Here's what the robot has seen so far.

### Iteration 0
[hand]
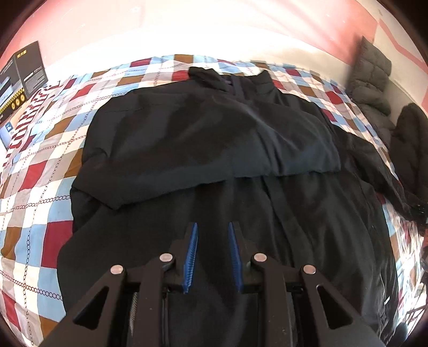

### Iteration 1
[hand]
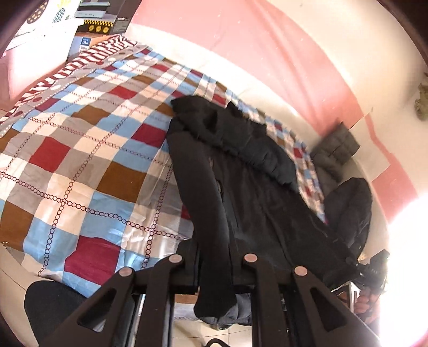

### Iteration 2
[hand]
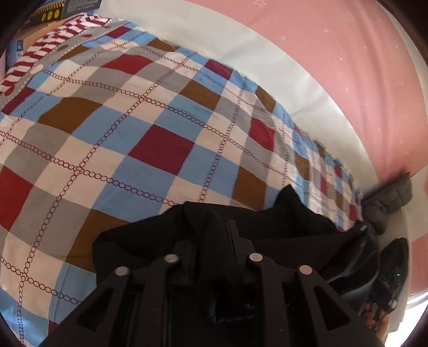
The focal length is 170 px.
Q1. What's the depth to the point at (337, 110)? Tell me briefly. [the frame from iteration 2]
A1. About 39.0 cm from the camera.

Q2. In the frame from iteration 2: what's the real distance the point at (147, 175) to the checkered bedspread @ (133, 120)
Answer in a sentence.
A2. The distance is about 8.8 cm.

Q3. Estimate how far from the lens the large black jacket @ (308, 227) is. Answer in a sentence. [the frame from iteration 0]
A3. Its depth is about 15.6 cm.

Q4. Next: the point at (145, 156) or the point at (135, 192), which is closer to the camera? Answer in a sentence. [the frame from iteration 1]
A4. That's the point at (135, 192).

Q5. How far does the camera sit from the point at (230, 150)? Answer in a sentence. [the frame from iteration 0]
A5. The depth is 17.0 cm.

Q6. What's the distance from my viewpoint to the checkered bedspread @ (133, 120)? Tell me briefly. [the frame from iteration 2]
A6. 20.5 cm or so.

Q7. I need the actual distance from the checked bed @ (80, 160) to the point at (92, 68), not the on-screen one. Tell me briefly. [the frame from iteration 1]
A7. roughly 40.3 cm

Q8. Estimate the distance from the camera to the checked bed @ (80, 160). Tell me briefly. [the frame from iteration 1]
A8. Estimated at 21.7 cm.

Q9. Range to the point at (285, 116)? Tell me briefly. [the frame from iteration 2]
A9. Roughly 43.3 cm from the viewpoint.

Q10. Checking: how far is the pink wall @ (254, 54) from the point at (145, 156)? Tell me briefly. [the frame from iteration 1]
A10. Best guess: 81.4 cm.

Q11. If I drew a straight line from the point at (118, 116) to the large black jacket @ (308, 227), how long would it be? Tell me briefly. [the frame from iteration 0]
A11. Approximately 29.1 cm.

